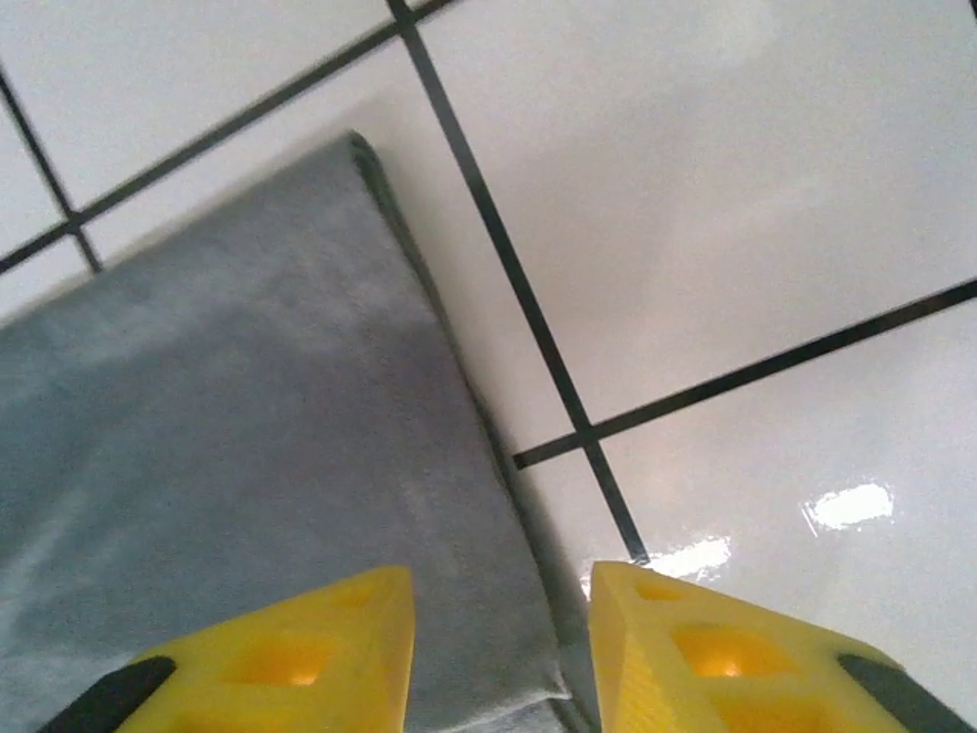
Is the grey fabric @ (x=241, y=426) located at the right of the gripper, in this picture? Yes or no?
No
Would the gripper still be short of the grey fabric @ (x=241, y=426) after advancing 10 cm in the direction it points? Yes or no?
No
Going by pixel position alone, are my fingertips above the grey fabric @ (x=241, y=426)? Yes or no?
No
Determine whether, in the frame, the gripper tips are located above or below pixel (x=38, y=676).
Above
